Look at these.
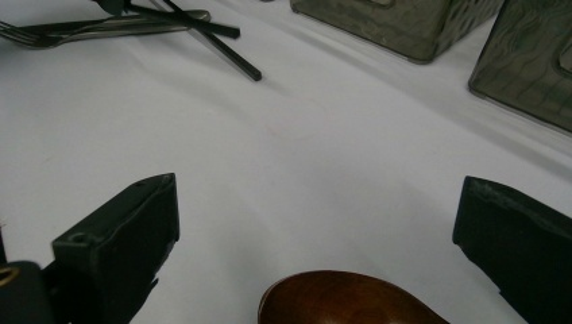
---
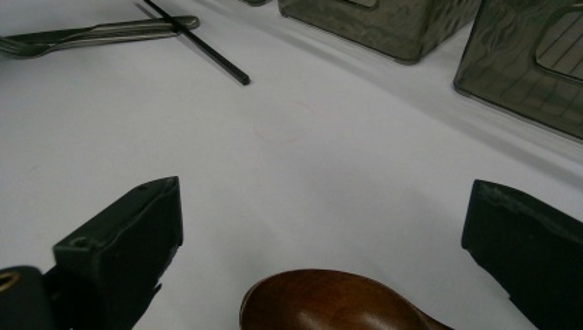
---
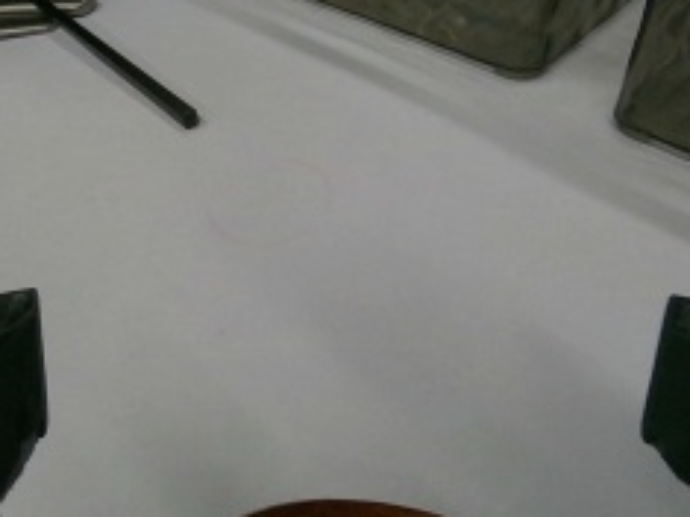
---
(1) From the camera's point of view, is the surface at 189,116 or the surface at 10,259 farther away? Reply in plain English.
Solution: From the camera's viewpoint, the farther of the surface at 10,259 and the surface at 189,116 is the surface at 189,116.
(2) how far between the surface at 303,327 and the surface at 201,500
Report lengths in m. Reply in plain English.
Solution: Measured point to point, the surface at 303,327 and the surface at 201,500 are 0.050 meters apart.
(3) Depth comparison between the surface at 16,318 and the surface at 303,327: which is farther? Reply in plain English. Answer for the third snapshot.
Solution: Comparing the surface at 303,327 and the surface at 16,318, the more distant object is the surface at 303,327.
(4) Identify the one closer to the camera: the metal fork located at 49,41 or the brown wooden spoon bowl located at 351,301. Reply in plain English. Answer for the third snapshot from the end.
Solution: Looking at the metal fork located at 49,41 and the brown wooden spoon bowl located at 351,301, what sits nearer the lens is the brown wooden spoon bowl.
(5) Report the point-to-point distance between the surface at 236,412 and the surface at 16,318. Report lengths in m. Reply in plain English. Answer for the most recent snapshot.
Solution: Going straight from the surface at 236,412 to the surface at 16,318 covers 0.085 meters.
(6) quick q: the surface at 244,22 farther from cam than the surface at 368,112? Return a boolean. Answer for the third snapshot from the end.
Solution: True
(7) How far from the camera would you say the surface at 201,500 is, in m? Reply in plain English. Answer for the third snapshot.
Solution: Judging by eye, the surface at 201,500 is 0.137 meters from the camera.
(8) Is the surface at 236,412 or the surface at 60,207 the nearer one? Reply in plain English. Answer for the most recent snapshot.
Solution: From the camera's viewpoint, the closer of the surface at 236,412 and the surface at 60,207 is the surface at 236,412.
